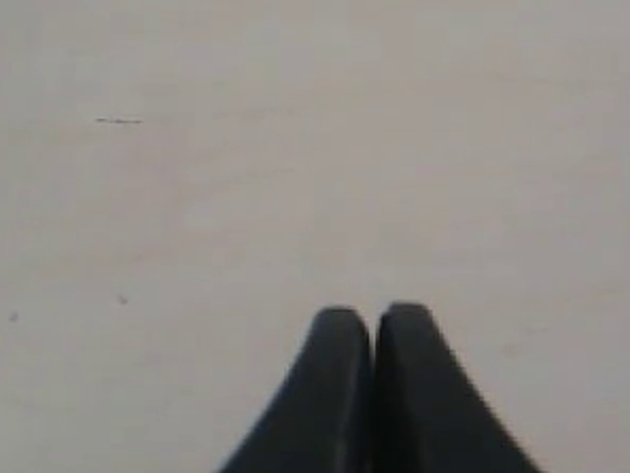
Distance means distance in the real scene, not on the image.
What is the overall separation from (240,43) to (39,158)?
11.6 cm

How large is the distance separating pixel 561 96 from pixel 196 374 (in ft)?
0.666

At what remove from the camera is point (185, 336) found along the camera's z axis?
0.378 metres

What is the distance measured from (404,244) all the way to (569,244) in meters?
0.061

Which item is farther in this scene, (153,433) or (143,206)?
(143,206)

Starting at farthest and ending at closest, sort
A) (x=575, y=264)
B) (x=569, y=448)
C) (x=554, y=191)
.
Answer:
(x=554, y=191), (x=575, y=264), (x=569, y=448)

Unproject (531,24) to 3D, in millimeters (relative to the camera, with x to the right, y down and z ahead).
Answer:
(106, -104, 501)

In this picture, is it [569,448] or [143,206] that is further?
[143,206]

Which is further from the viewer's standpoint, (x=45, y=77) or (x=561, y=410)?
(x=45, y=77)

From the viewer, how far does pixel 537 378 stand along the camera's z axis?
0.341 m

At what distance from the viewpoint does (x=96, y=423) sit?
1.164ft

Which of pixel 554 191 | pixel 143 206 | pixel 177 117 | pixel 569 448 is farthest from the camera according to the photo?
pixel 177 117

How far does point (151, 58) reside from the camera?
20.62 inches

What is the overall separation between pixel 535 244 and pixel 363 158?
8.9cm

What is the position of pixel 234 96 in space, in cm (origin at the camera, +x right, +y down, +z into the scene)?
(-3.8, -6.5, 48.7)

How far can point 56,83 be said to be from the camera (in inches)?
20.33

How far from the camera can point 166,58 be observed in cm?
52.2

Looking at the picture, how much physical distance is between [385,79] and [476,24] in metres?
0.063

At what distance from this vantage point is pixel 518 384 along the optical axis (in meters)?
0.340

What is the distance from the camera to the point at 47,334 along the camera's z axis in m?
0.388

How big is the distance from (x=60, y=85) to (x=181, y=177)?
108mm

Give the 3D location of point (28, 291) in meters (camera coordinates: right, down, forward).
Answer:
(-0.107, 0.020, 0.406)

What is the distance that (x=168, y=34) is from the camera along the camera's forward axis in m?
0.540
